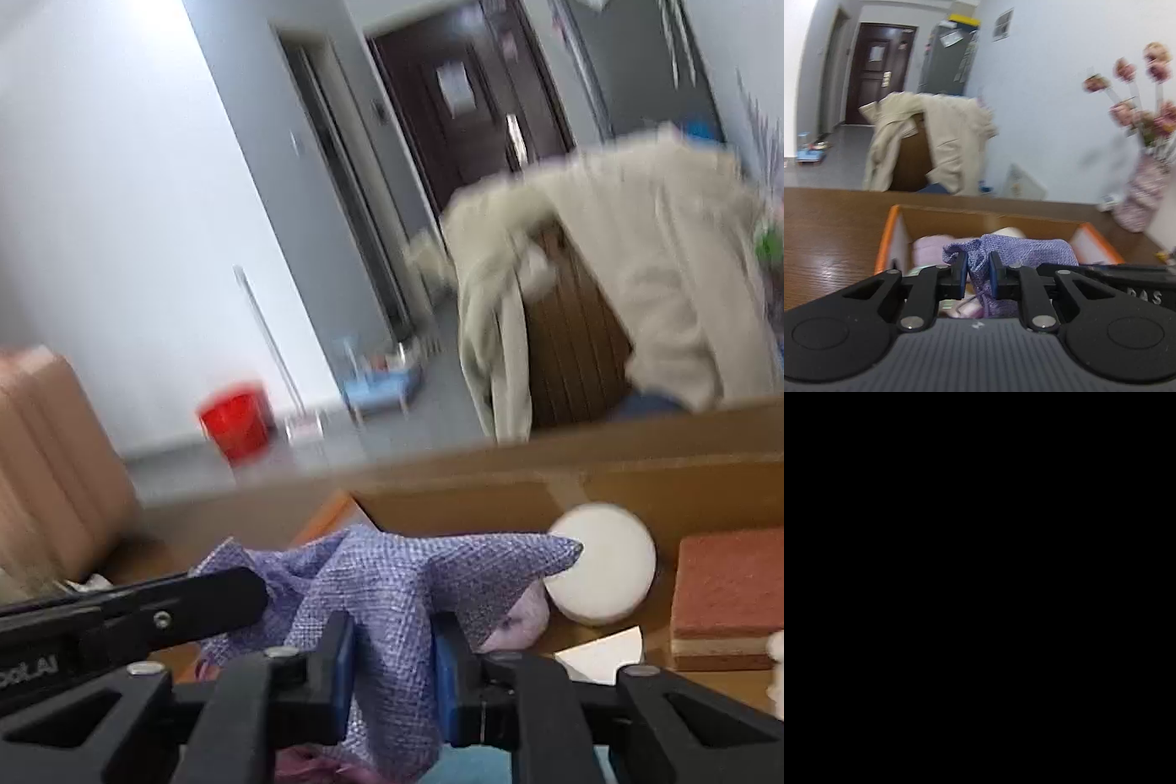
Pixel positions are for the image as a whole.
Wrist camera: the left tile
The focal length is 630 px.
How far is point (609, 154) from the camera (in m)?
0.851
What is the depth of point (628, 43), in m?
2.073
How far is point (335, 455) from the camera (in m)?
2.641
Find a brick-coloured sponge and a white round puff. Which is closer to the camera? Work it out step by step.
Brick-coloured sponge: pixel (768, 585), depth: about 25.5 cm
White round puff: pixel (601, 562), depth: about 29.7 cm
Depths: 25.5 < 29.7
Answer: brick-coloured sponge
